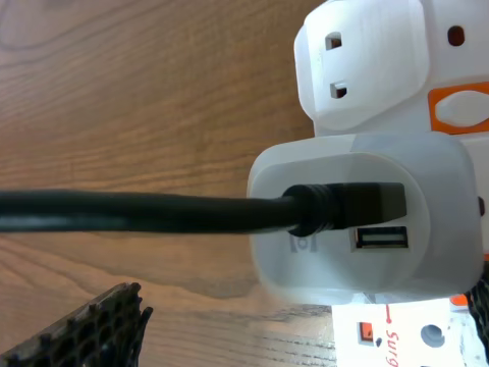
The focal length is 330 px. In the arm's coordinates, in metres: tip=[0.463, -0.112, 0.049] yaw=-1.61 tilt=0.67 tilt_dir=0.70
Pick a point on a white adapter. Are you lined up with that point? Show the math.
White adapter: at (333, 266)
Going straight down, the gripper lands at: (293, 301)
Offset right in the image ≈ 0.013 m
Offset up in the image ≈ 0.013 m
Image right, in the arm's axes = (cos(yaw), sin(yaw)) = (cos(-1.61), sin(-1.61)) = (-0.039, -0.999)
Image up, in the arm's axes = (-sin(yaw), cos(yaw)) = (0.999, -0.039)
Move = offset right · image right + offset up · image up = 0.013 · (-0.039, -0.999) + 0.013 · (0.999, -0.039) = (0.012, -0.013) m
New position = tip + move = (0.463, -0.112) + (0.012, -0.013) = (0.475, -0.125) m
Distance to move = √(0.012² + (-0.013)²) = 0.018 m
Lined up (within 0.02 m)? 0.018 < 0.02, so yes
